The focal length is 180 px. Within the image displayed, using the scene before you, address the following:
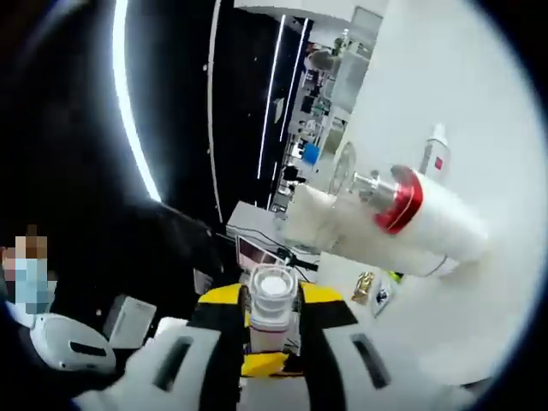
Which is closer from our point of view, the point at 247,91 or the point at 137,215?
the point at 137,215

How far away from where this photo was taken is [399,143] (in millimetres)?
301

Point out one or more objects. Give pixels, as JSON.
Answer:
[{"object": "red ring", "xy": [411, 205]}, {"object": "small white bottle", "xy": [437, 154]}]

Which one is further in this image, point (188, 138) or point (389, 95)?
point (188, 138)

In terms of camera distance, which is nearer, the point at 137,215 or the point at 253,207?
the point at 137,215

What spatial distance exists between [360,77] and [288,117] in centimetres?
497.4

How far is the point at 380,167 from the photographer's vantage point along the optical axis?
0.384 m

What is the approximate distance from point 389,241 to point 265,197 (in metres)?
6.363

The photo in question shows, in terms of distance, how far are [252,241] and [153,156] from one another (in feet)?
6.534

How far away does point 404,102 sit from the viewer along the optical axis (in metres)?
0.283

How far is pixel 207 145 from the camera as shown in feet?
9.529

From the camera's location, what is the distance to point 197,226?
0.625 meters

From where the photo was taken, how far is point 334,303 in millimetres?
76

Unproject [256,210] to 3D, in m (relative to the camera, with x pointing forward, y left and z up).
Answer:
(4.858, 0.418, -0.158)

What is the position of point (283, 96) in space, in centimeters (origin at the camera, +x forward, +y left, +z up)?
(495.2, -37.6, 341.2)

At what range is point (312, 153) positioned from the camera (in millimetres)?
2845

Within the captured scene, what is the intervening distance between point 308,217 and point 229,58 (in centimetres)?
327.5

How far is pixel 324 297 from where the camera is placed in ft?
0.272
